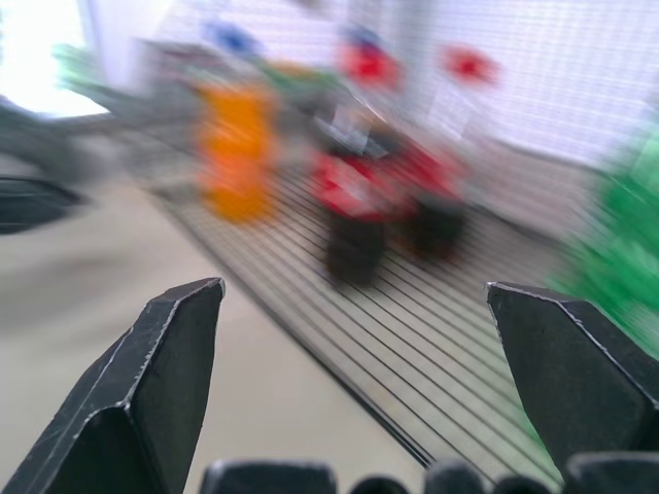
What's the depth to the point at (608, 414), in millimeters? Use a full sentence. The distance from the camera to the point at (608, 414) is 65 mm.
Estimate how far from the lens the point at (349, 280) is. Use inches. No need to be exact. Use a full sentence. Measured from the camera, the point at (349, 280) is 12 in away.
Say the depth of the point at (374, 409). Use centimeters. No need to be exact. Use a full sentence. The point at (374, 409) has a depth from the camera of 22 cm.
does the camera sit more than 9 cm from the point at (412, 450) yes
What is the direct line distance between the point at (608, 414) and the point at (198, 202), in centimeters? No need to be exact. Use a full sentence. The segment joining the point at (608, 414) and the point at (198, 202) has a length of 40 cm.
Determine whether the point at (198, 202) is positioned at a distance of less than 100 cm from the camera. yes
